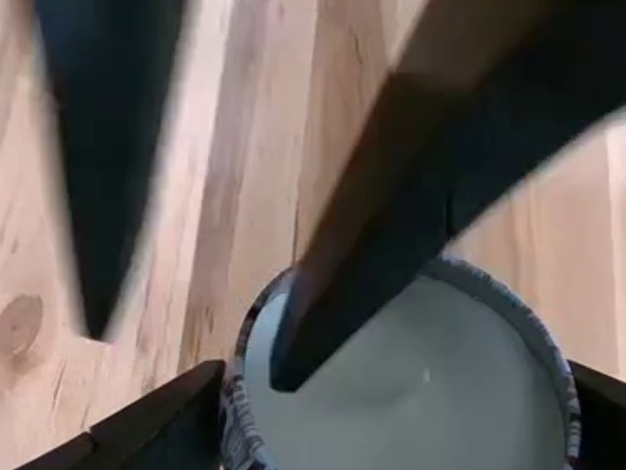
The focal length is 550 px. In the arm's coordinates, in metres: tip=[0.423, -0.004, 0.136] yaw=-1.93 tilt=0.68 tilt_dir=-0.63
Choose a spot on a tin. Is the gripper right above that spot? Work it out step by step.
Tin: pixel (420, 403)
Spot straight below the gripper: (399, 381)
Error right in the picture ≈ -0.002 m
Error up in the picture ≈ -0.006 m
Picture right, in the arm's axes = (cos(yaw), sin(yaw)) = (cos(-1.93), sin(-1.93)) = (-0.352, -0.936)
Picture up, in the arm's axes = (-sin(yaw), cos(yaw)) = (0.936, -0.352)
Move = error right * picture right + error up * picture up = -0.002 * (-0.352, -0.936) + (-0.006) * (0.936, -0.352) = (-0.005, 0.004) m
Target = tip + move = (0.423, -0.004) + (-0.005, 0.004) = (0.418, 0.000) m
Distance to move = sqrt((-0.005)^2 + 0.004^2) = 0.006 m
Lined up (within 0.02 m)? 0.006 < 0.02, so yes
